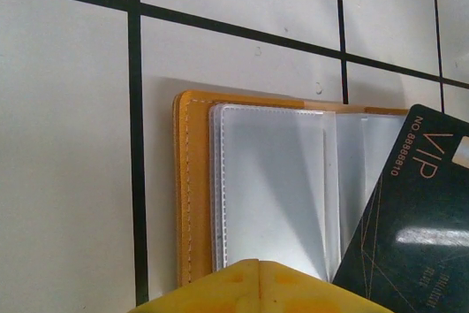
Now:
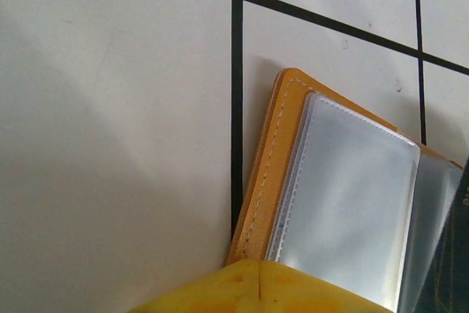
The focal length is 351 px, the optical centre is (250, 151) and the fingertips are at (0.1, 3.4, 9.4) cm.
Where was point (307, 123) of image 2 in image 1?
[218, 135]
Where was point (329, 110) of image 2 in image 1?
[236, 115]
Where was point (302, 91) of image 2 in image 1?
[204, 108]
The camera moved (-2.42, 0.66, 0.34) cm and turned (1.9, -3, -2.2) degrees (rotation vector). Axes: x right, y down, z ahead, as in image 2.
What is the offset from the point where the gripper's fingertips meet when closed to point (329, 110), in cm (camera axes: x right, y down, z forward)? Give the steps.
Same point in image 1: (236, 115)
Lens distortion: small
Corrected for the turn = (236, 115) rotated by (-1.9, 3, 2.2) degrees = (256, 127)
Disparity in x = 256 - 329 = -73 px
Pixels from centre = 256 - 250 = 6 px
Depth = (focal length × move right - pixels from centre × move ahead) / disparity = (351 × (-2.42) - 6 × 0.34) / (-73) = (-849.42 - 2.04) / (-73) = -851.46 / (-73) = 11.7 cm
Right of the camera = (x - centre x) × depth / focal length = (329 - 250) × 11.7 / 351 = 2.6 cm
Down from the camera = (y - centre y) × depth / focal length = (110 - 151) × 11.7 / 351 = -1.4 cm
From the fingertips = (right, down, depth) - fingertips = (2.6, -1.4, 11.7) - (0.1, 3.4, 9.4) = (2.5, -4.8, 2.3) cm
Is that point where the fingertips would close? no
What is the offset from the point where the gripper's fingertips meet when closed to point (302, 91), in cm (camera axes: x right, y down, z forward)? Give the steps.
Same point in image 1: (204, 108)
Lens distortion: small
Corrected for the turn = (204, 108) rotated by (-1.9, 3, 2.2) degrees = (224, 119)
Disparity in x = 224 - 302 = -78 px
Pixels from centre = 224 - 250 = -26 px
Depth = (focal length × move right - pixels from centre × move ahead) / disparity = (351 × (-2.42) - (-26) × 0.34) / (-78) = (-849.42 - (-8.84)) / (-78) = -840.58 / (-78) = 10.8 cm
Right of the camera = (x - centre x) × depth / focal length = (302 - 250) × 10.8 / 351 = 1.6 cm
Down from the camera = (y - centre y) × depth / focal length = (91 - 151) × 10.8 / 351 = -1.8 cm
From the fingertips = (right, down, depth) - fingertips = (1.6, -1.8, 10.8) - (0.1, 3.4, 9.4) = (1.5, -5.2, 1.4) cm
Is that point where the fingertips would close? no
